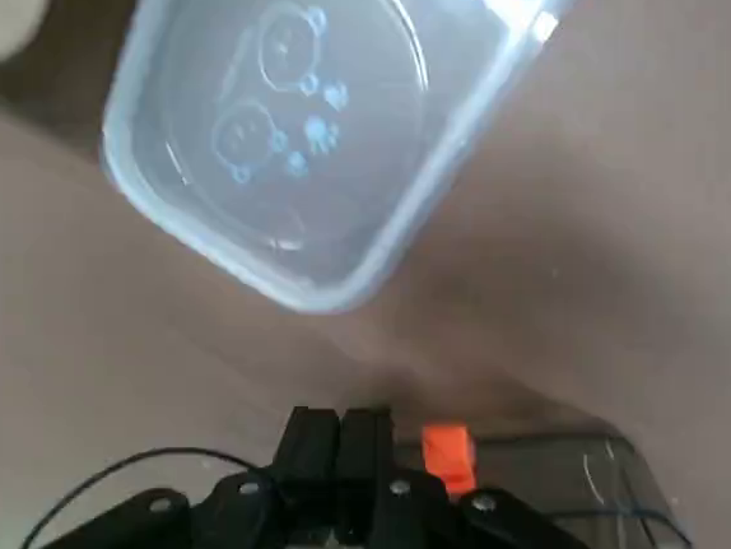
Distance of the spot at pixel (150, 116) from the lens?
176 mm

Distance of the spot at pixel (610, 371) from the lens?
167 mm

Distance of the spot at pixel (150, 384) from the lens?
215 mm

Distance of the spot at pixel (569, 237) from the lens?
156 mm

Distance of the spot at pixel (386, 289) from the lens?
176 mm

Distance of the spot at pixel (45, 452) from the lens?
244 mm

